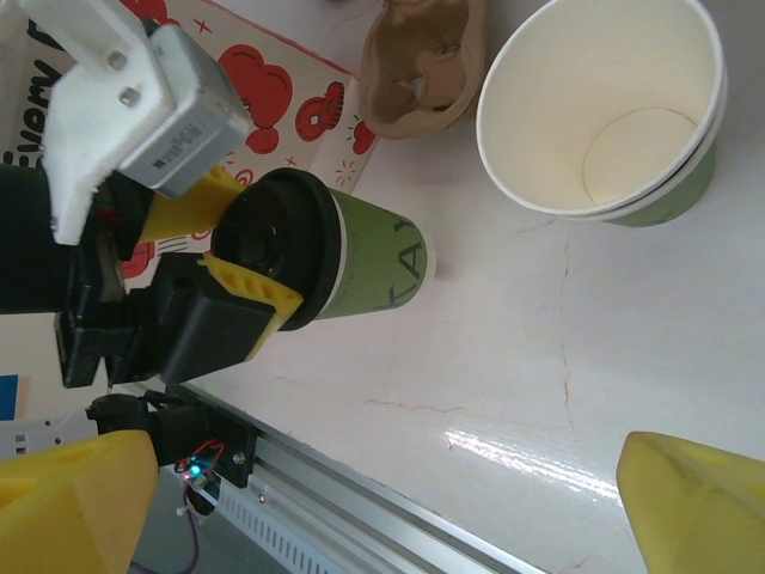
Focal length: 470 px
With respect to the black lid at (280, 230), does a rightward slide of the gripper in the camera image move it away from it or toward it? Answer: Away from it
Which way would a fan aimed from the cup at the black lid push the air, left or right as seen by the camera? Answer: Left
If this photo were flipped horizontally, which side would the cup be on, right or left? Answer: Left
